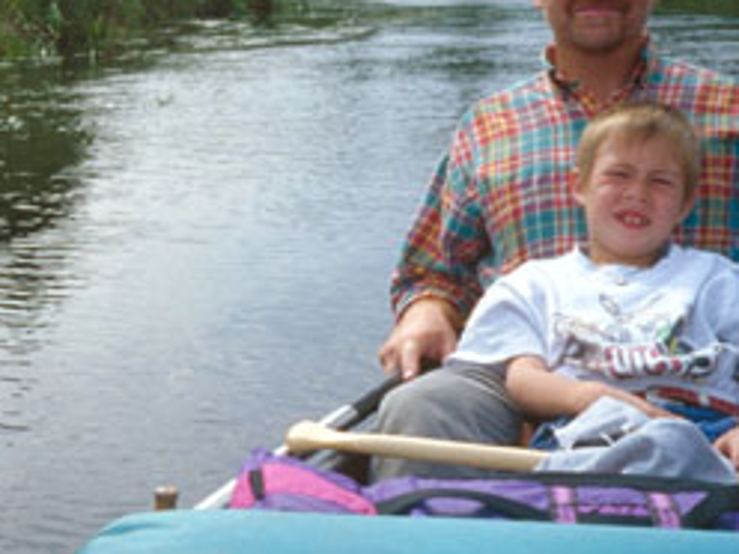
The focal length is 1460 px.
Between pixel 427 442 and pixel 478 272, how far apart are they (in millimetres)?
1035

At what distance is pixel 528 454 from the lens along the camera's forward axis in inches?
97.7

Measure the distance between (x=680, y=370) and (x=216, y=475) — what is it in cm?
117

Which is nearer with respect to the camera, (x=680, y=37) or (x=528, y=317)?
(x=528, y=317)

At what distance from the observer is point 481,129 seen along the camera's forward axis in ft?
11.1

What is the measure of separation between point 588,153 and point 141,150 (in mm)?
5874

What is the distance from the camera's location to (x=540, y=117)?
3312 millimetres

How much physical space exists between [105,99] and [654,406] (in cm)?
899

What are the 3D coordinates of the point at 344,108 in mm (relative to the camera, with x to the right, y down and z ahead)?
(-197, -1259, 10987)

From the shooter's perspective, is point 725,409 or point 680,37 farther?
point 680,37

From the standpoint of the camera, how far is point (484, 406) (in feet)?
9.34

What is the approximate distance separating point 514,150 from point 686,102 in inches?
14.8

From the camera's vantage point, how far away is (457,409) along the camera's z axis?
110 inches

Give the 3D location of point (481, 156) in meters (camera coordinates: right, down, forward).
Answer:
(0.25, -0.27, 3.37)

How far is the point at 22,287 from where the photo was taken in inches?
204

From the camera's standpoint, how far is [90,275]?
5403 mm

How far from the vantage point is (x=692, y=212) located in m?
3.25

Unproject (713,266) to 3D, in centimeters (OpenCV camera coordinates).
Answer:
(64, -2, 288)

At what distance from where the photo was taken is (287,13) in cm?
2834

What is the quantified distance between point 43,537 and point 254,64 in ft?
40.2
